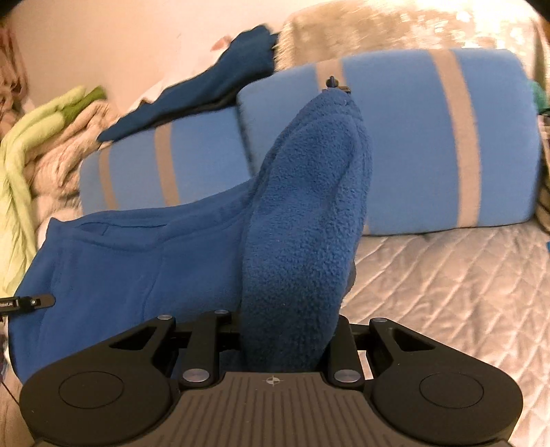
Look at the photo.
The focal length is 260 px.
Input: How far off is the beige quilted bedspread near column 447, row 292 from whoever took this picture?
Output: 32.3cm
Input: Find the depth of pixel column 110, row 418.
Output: 3.5cm
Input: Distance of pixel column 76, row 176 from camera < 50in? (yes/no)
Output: yes
